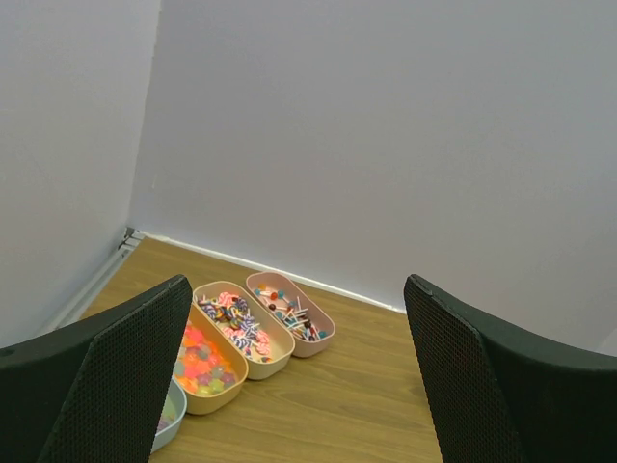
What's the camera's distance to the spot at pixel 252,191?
Approximately 78.3 centimeters

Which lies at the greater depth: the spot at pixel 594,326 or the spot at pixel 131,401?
The spot at pixel 594,326

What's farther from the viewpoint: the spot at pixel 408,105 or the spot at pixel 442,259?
The spot at pixel 442,259

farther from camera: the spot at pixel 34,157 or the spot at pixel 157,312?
The spot at pixel 34,157

